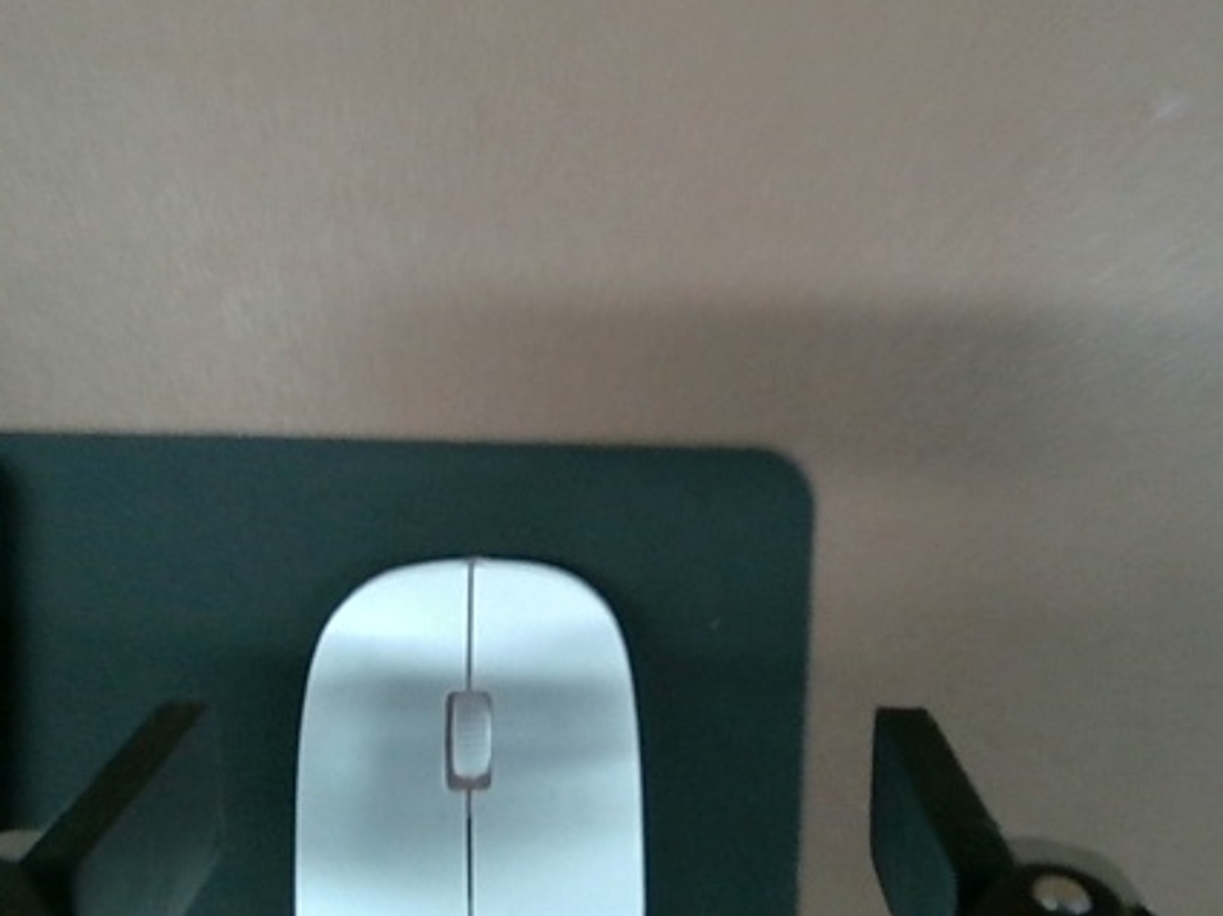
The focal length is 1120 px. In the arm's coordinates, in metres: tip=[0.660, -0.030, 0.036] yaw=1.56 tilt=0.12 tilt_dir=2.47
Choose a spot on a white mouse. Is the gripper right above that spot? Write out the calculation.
White mouse: at (469, 799)
Spot straight below the gripper: (543, 709)
Gap right in the picture ~ -0.014 m
Gap up in the picture ~ -0.015 m
Picture right, in the arm's axes = (cos(yaw), sin(yaw)) = (cos(1.56), sin(1.56)) = (0.011, 1.000)
Picture up, in the arm's axes = (-sin(yaw), cos(yaw)) = (-1.000, 0.011)
Move = gap right * picture right + gap up * picture up = -0.014 * (0.011, 1.000) + (-0.015) * (-1.000, 0.011) = (0.015, -0.014) m
Goal = tip + move = (0.660, -0.030) + (0.015, -0.014) = (0.675, -0.044) m
Distance to move = sqrt(0.015**2 + (-0.014)**2) = 0.021 m
Lined up (within 0.02 m)? 0.021 >= 0.02, so no
